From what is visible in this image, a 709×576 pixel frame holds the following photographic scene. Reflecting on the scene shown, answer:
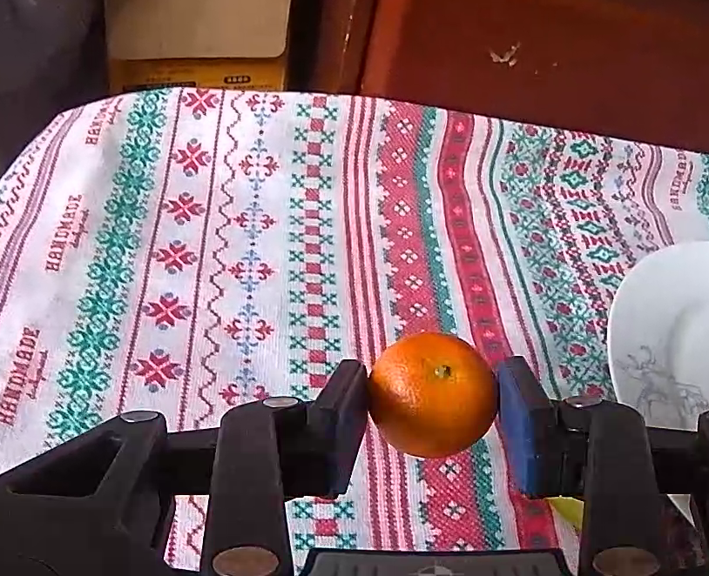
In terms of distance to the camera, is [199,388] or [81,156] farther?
[81,156]

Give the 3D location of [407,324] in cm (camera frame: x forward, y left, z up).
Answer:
(25.8, -2.1, -1.5)

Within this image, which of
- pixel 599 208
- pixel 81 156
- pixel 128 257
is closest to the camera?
pixel 128 257

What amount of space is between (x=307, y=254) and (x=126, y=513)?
20.6cm

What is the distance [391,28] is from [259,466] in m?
0.241

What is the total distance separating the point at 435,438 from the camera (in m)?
0.145

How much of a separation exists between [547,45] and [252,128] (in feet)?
0.484

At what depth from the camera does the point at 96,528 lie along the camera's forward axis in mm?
68

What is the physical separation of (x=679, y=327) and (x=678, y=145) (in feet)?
0.427

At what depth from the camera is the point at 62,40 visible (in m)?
0.363

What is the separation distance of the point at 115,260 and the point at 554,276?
7.58 inches

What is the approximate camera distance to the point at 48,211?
261 millimetres

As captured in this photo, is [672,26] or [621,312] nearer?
[621,312]

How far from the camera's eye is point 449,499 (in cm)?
20.5

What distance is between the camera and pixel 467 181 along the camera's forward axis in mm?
319

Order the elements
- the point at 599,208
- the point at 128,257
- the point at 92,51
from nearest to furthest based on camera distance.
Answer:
the point at 128,257
the point at 599,208
the point at 92,51

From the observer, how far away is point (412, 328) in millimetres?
257

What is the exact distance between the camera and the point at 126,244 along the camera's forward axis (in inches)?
10.26

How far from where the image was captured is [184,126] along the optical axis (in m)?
0.297

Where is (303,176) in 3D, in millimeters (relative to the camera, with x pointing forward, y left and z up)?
(300, 24, 52)

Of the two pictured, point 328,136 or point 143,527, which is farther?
point 328,136

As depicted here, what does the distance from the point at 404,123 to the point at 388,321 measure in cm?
10.4

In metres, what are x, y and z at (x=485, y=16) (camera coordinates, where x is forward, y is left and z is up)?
(0.276, -0.059, 0.124)
